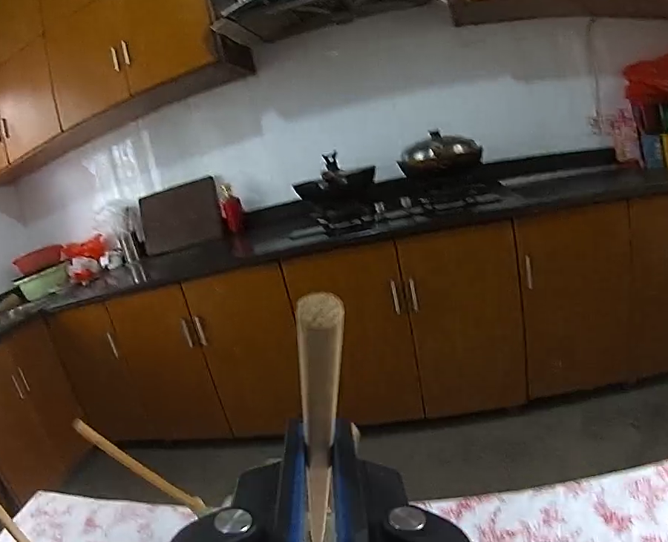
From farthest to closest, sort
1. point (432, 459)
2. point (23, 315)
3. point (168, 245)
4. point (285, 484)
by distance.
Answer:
point (168, 245)
point (23, 315)
point (432, 459)
point (285, 484)

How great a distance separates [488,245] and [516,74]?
0.874 meters

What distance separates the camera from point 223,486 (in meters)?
1.479

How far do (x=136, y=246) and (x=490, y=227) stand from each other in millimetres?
1610

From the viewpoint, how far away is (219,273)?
59.23 inches

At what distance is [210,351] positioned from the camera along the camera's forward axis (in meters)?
1.592

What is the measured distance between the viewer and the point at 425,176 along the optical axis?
1552mm

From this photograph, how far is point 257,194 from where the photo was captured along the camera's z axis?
1988mm

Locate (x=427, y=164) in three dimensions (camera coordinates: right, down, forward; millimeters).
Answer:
(316, -364, 1505)

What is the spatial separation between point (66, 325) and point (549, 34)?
238.8cm

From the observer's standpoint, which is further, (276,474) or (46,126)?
(46,126)

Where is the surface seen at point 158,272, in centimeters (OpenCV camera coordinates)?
(-67.6, -0.4, 167.5)

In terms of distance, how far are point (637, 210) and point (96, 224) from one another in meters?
2.316

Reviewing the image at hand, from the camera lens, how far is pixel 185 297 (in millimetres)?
1547

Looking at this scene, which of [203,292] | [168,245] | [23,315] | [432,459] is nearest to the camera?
[432,459]

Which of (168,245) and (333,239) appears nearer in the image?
(333,239)

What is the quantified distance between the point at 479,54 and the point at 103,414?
225.0cm

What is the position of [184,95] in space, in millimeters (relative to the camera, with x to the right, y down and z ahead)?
(-651, -796, 1849)

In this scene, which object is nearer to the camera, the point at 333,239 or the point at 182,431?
the point at 333,239

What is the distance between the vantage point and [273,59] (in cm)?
182.8

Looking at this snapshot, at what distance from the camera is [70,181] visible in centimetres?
214.2

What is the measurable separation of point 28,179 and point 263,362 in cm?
185.6

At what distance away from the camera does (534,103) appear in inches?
66.89
